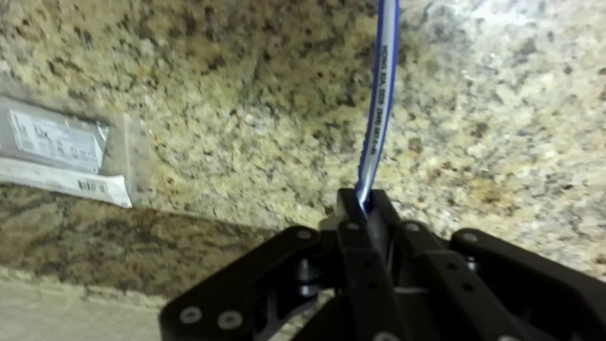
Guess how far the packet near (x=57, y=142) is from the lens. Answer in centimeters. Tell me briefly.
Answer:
The range from the camera to the packet near (x=57, y=142) is 25.3 centimeters.
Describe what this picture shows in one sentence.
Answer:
A black gripper holds a thin, blue-edged printed strip above a speckled stone surface, with clear plastic packaging and white labels lying off to the left.
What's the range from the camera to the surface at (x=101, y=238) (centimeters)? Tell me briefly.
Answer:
The camera sees the surface at (x=101, y=238) at a depth of 27.4 centimeters.
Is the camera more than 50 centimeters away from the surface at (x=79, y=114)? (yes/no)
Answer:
no
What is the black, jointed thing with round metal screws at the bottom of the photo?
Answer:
A robotic gripper
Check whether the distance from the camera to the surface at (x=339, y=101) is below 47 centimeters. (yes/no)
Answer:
yes
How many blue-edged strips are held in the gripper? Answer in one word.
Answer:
One
